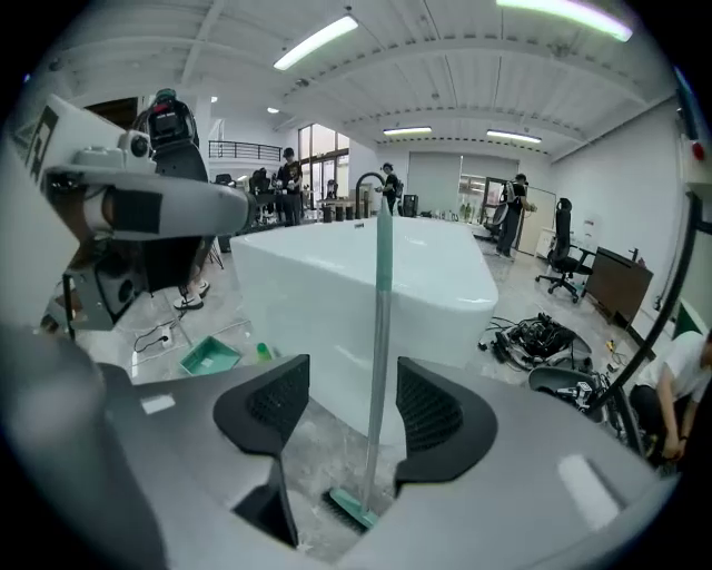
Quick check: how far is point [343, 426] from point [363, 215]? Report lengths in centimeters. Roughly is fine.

448 centimeters

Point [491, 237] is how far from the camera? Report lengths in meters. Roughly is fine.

4.13 meters

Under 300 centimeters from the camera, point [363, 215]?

no

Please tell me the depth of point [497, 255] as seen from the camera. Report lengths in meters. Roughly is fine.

2.74 meters

